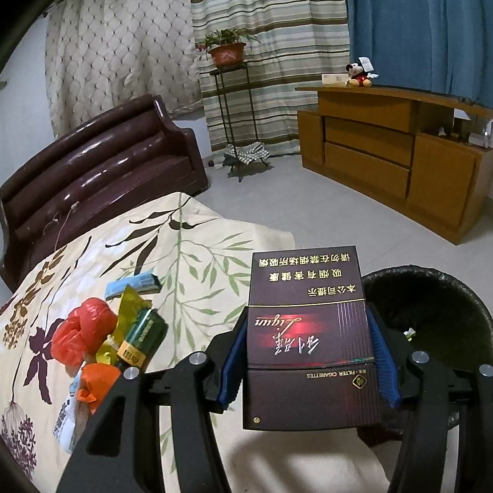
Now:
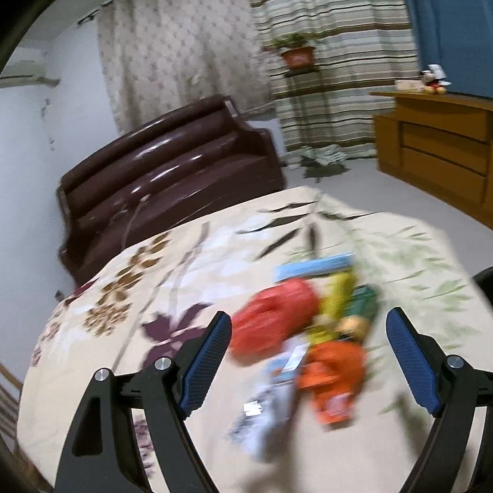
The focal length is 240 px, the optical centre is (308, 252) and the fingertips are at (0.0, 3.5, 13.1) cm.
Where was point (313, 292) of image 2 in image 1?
[109, 312]
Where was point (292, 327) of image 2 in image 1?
[91, 346]
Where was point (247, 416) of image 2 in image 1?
[60, 418]
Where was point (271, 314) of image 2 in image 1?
[74, 333]
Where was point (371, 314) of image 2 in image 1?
[151, 337]
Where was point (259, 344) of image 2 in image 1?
[72, 359]
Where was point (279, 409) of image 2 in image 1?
[72, 416]
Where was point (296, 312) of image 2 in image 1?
[91, 332]
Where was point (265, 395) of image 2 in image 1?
[67, 403]
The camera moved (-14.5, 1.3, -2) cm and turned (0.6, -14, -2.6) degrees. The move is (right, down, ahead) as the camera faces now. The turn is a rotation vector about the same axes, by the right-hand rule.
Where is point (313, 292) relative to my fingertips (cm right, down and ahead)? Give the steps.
Same point in image 1: (109, 312)
Lens distortion: too large to triangulate
Depth ≈ 20.3 cm
Right of the camera = (x - centre x) * depth / focal length = (313 - 308) * 20.3 / 240 = 0.4 cm
Down from the camera = (y - centre y) * depth / focal length = (292 - 252) * 20.3 / 240 = 3.4 cm
From the fingertips = (right, down, depth) - fingertips = (0.4, 3.4, 20.3) - (0.0, 3.5, 13.1) = (0.4, -0.1, 7.2) cm
Between the fingers? no
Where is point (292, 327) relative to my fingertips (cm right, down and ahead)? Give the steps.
Same point in image 1: (91, 346)
Lens distortion: too large to triangulate
Depth ≈ 19.3 cm
Right of the camera ≈ -1.3 cm
Down from the camera ≈ 6.3 cm
From the fingertips = (right, down, depth) - fingertips = (-1.3, 6.3, 19.3) - (0.0, 3.5, 13.1) = (-1.3, 2.8, 6.2) cm
Between the fingers? no
